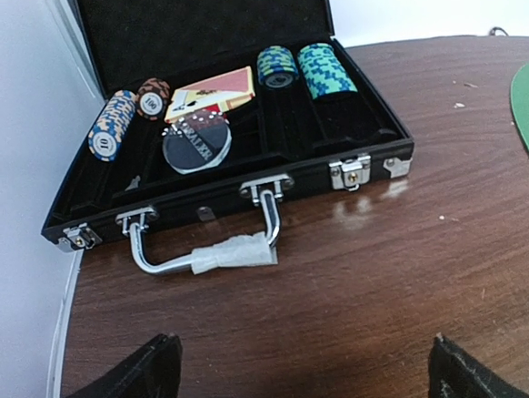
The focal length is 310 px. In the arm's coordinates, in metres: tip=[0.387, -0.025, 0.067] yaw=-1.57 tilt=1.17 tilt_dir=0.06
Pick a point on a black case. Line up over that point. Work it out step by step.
Black case: at (183, 28)
Spot straight below the gripper: (319, 382)
Error right in the image: about -0.134 m
Error up in the image: about 0.325 m
Image right, in the arm's axes = (cos(yaw), sin(yaw)) = (cos(-1.57), sin(-1.57)) = (0.001, -1.000)
Image up, in the arm's axes = (-sin(yaw), cos(yaw)) = (1.000, 0.001)
Move = error right * image right + error up * image up = -0.134 * (0.001, -1.000) + 0.325 * (1.000, 0.001) = (0.325, 0.134) m
Target = tip + move = (0.387, -0.025) + (0.325, 0.134) = (0.712, 0.109) m
Distance to move = sqrt(0.325^2 + 0.134^2) = 0.352 m
Lined up to begin with (within 0.02 m)? 0.352 >= 0.02, so no
